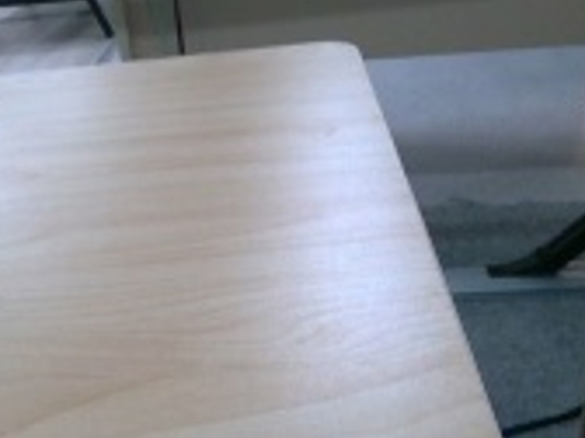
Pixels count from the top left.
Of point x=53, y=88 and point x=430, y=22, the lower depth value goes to point x=53, y=88.
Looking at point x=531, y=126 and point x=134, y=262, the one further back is point x=531, y=126.
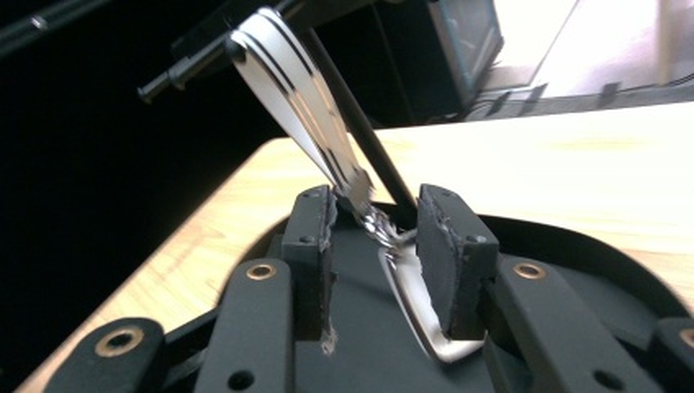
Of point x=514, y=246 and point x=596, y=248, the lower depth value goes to point x=596, y=248.
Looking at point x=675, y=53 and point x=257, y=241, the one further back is point x=675, y=53.
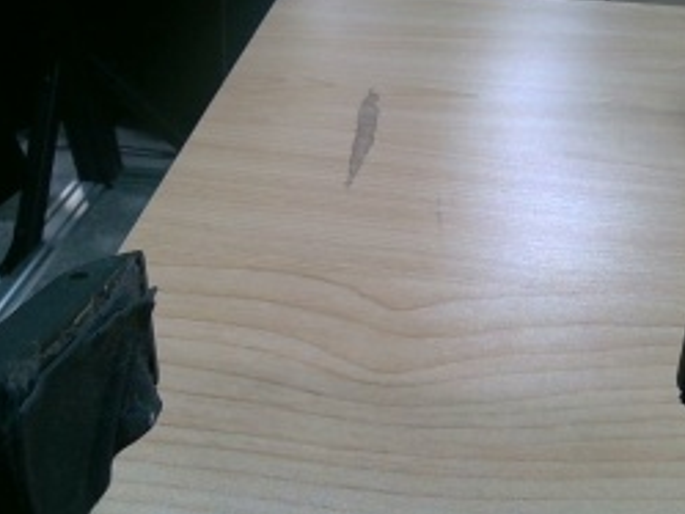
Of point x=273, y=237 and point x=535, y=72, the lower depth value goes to point x=273, y=237.
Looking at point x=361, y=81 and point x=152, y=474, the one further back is point x=361, y=81.
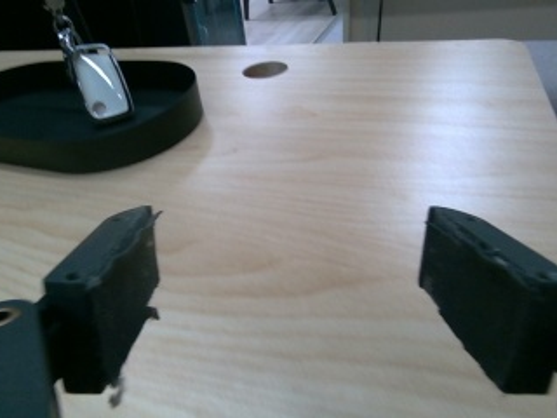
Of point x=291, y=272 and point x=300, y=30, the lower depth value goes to point x=291, y=272.
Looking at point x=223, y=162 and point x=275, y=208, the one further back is point x=223, y=162.
